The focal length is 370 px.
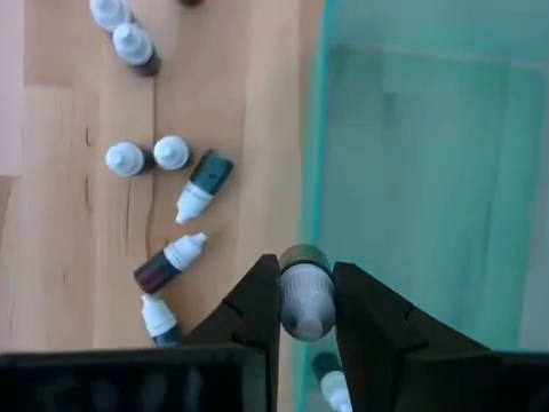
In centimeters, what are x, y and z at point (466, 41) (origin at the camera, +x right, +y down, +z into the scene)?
(12.7, -10.9, 24.4)

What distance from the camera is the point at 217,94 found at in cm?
23.1

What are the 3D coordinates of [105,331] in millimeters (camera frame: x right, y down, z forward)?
(-108, 80, 235)

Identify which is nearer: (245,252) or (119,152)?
(119,152)

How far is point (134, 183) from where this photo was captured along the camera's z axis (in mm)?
230

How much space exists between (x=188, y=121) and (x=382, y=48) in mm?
133

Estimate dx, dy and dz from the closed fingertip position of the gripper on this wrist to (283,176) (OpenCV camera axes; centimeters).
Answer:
(-0.5, -3.9, 13.0)

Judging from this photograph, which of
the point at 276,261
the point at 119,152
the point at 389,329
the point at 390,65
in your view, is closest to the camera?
the point at 389,329

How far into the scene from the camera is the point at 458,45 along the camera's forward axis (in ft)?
0.799

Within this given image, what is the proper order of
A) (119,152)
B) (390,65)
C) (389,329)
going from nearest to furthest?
(389,329) < (119,152) < (390,65)

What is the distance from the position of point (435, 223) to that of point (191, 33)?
7.90 inches

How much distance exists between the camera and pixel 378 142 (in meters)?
0.244

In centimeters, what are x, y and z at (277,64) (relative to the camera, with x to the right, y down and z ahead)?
(0.2, -8.8, 23.3)

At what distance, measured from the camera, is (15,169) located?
221 mm

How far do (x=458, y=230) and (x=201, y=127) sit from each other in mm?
186

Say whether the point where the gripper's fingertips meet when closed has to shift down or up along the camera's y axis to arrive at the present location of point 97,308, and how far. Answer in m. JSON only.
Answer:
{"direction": "down", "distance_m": 0.045}

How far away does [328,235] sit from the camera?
0.246 metres

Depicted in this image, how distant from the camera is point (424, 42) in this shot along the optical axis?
241 mm

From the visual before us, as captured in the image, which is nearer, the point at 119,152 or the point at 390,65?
the point at 119,152

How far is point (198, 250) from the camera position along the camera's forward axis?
22.5cm

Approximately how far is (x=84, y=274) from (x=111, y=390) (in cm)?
22.3

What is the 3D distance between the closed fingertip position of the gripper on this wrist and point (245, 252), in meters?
0.135

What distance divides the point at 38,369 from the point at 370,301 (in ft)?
0.193

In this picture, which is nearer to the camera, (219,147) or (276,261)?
(276,261)

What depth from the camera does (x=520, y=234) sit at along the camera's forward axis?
0.856ft

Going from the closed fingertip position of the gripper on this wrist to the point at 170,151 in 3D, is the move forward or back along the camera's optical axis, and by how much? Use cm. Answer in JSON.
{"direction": "forward", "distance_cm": 8.2}

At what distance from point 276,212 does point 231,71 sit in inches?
3.63
